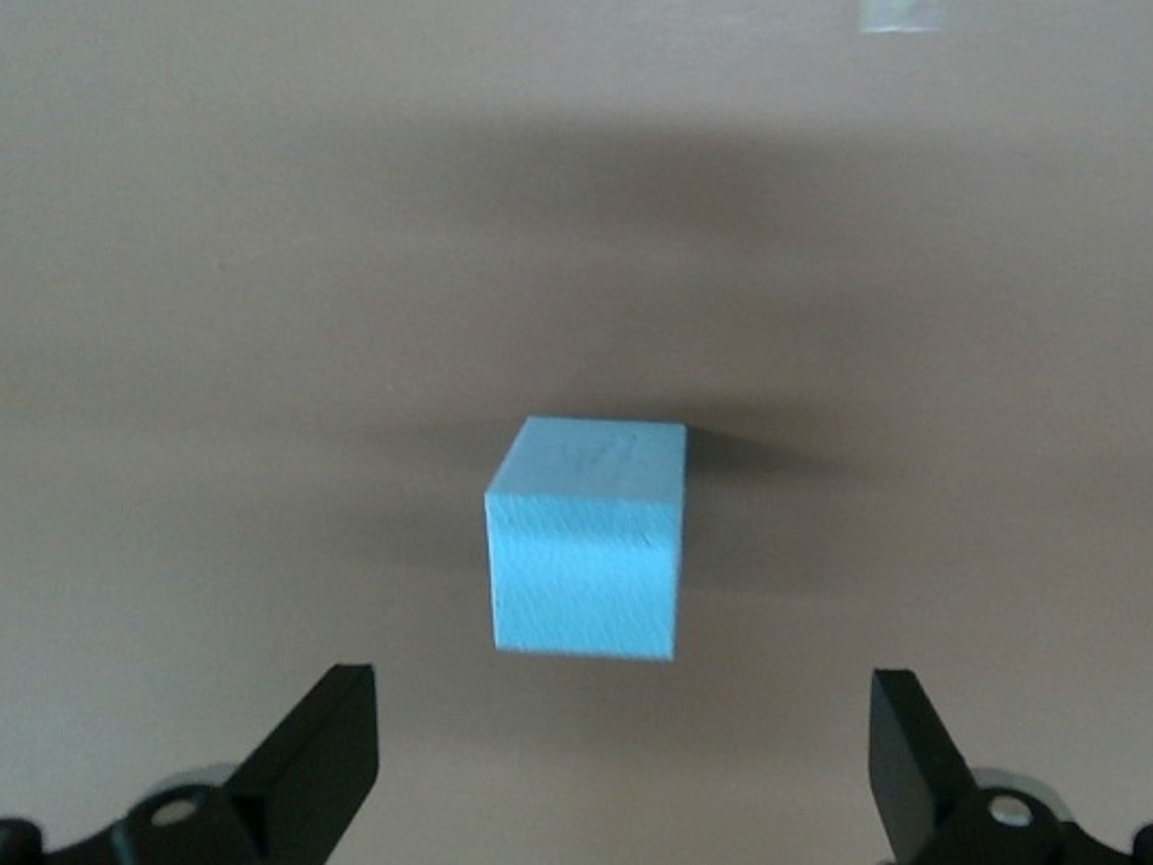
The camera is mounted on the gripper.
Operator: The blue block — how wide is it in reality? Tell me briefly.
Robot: Somewhere near 5.8 cm.
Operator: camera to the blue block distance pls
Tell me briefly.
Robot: 24.6 cm from the camera.
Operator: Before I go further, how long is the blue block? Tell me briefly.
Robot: I'd guess 8.3 cm.
